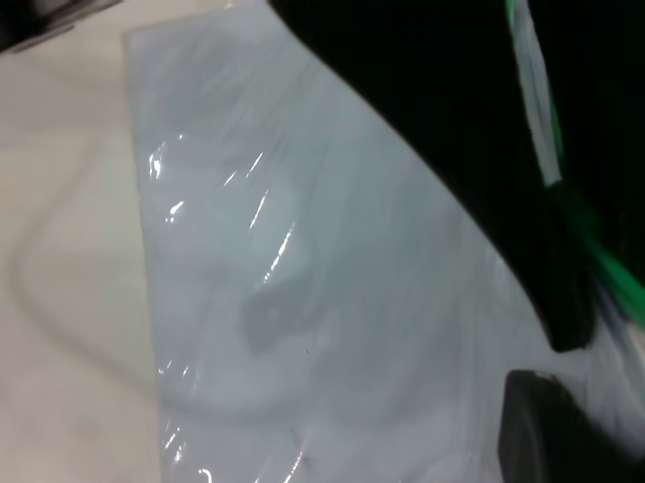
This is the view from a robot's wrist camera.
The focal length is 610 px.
please estimate depth for the surface at (521,384)
[cm]

approx. 11.8 cm

How far is the surface at (535,454) away from the surface at (231,104), in cm?

approx. 25.0 cm

Pick the farther one: the surface at (535,454) or the surface at (231,104).

the surface at (231,104)

